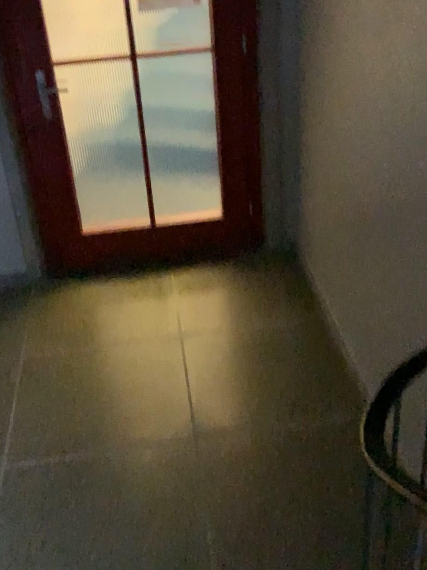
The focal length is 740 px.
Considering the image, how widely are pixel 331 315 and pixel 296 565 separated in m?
1.25

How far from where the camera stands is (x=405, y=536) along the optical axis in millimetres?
2203

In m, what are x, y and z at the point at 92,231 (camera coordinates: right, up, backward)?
(-0.63, 0.28, -3.88)

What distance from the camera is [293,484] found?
2.63 meters

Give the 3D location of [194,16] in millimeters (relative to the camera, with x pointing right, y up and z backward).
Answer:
(-86, 1237, -3399)

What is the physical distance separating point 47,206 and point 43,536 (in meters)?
1.79

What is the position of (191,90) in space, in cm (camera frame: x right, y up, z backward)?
(-11, 94, -357)

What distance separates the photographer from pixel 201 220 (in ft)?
12.9

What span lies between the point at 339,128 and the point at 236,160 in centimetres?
100

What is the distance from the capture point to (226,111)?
11.9 ft

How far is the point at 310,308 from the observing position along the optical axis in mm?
3558

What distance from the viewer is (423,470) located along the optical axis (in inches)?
80.1

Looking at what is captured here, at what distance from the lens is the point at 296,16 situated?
3.23 metres

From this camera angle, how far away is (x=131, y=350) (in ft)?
11.0

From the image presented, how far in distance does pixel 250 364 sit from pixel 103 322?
2.59 feet

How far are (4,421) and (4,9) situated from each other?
1793 millimetres

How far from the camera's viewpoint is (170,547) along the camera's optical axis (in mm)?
2441

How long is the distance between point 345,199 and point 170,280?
4.12ft

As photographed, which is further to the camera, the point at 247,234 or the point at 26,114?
the point at 247,234
